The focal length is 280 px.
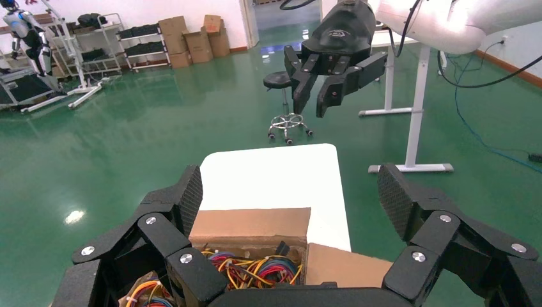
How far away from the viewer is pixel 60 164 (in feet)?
8.992

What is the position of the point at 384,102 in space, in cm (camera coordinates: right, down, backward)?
(120.2, -58.4, -294.8)

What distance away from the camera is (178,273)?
0.081m

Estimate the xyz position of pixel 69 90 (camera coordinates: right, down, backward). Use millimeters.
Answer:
(-3404, -1123, -4657)

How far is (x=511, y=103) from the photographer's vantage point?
8.539ft

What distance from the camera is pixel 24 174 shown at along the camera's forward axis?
2.626 meters

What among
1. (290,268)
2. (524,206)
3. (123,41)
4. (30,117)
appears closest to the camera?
(290,268)

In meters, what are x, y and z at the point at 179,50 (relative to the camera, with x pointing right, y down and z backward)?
(-1.727, -2.002, -5.193)

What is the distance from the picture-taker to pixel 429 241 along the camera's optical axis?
0.300 ft

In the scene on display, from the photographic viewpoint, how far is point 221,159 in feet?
3.877

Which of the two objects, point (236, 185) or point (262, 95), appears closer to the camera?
point (236, 185)

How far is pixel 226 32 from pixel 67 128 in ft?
10.874

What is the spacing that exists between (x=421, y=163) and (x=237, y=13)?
4599mm

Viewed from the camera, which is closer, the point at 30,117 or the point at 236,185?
the point at 236,185

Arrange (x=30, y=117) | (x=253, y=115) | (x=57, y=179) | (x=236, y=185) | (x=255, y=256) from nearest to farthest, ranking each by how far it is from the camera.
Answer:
(x=255, y=256) → (x=236, y=185) → (x=57, y=179) → (x=253, y=115) → (x=30, y=117)

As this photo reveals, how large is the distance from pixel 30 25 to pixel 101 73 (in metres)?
1.565

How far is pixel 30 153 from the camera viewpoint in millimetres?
2974

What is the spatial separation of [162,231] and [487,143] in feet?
8.684

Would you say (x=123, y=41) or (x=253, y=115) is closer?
(x=253, y=115)

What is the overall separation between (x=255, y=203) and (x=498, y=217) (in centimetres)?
147.2

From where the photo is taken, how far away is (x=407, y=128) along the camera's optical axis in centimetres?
246.4

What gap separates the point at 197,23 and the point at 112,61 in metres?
1.799

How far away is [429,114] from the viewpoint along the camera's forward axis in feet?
8.564
